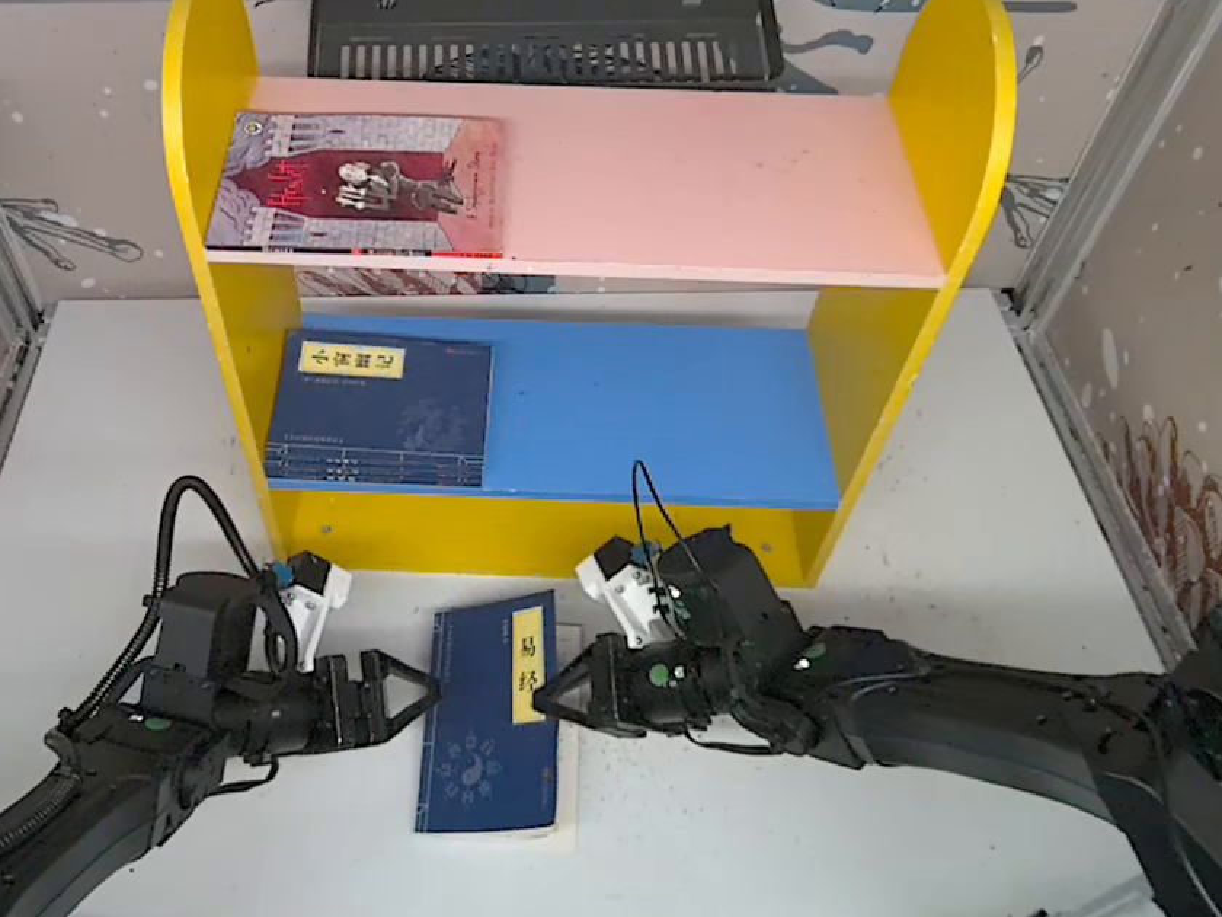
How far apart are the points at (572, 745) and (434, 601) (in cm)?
18.2
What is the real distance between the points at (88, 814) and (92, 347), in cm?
74.3
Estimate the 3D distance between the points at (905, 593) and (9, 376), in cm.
99.6
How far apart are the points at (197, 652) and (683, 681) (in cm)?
33.3
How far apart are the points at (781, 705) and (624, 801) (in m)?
0.25
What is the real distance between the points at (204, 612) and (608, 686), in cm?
28.7
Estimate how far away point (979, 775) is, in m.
0.56
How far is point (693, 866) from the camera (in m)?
0.85
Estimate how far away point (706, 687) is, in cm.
73.3
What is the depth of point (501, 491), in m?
0.90
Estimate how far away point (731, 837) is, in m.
0.85
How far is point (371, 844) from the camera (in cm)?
84.2
